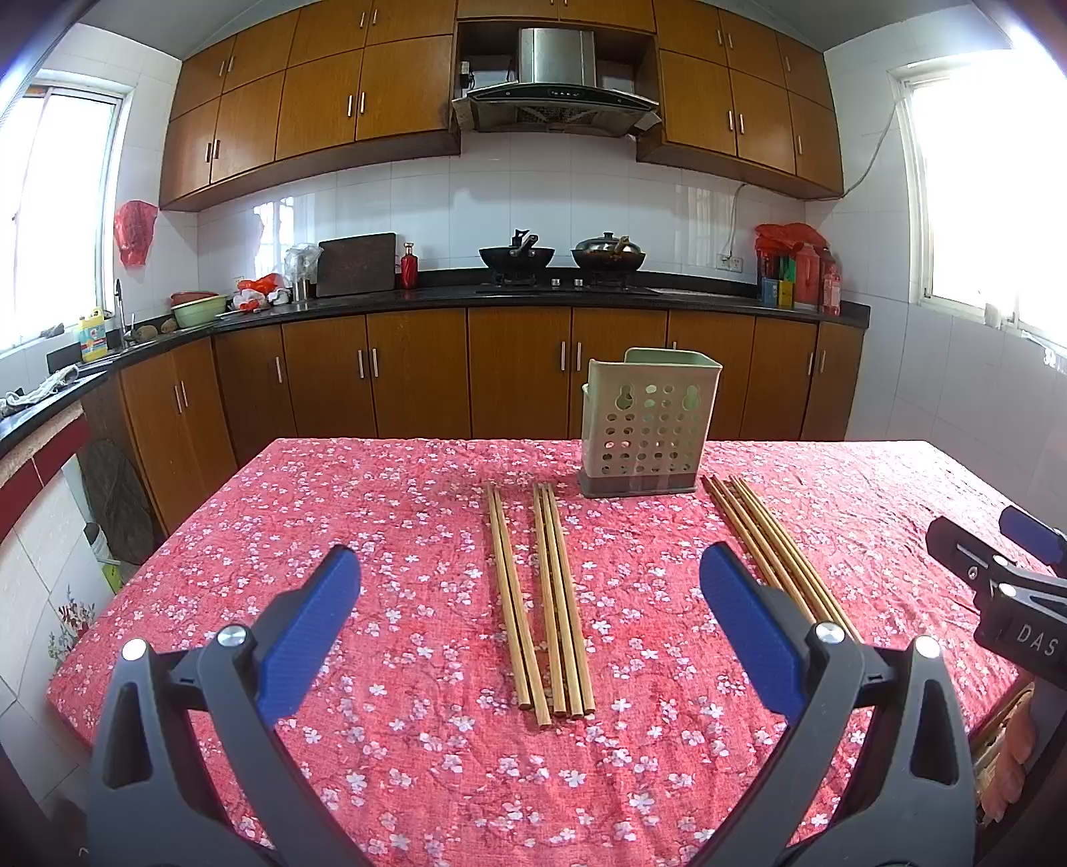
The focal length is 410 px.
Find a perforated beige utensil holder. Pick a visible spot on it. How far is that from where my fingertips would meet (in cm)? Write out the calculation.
Where the fingertips would meet: pixel (531, 542), depth ≈ 13.1 cm
Perforated beige utensil holder: pixel (646, 407), depth ≈ 38.0 cm
Forward = object depth - fingertip depth = 38.0 - 13.1 = 24.9 cm
Right of the fingertips ≈ 10.9 cm
Down from the fingertips ≈ -6.1 cm
Distance = √(forward² + right² + down²) = √(24.9² + 10.9² + (-6.1)²) = 27.9 cm
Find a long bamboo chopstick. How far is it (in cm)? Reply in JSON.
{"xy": [498, 507], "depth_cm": 39.1}
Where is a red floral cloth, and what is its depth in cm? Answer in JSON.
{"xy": [413, 739], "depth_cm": 17.1}
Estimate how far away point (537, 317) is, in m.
1.43
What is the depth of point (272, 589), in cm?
26.5
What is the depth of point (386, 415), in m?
1.52
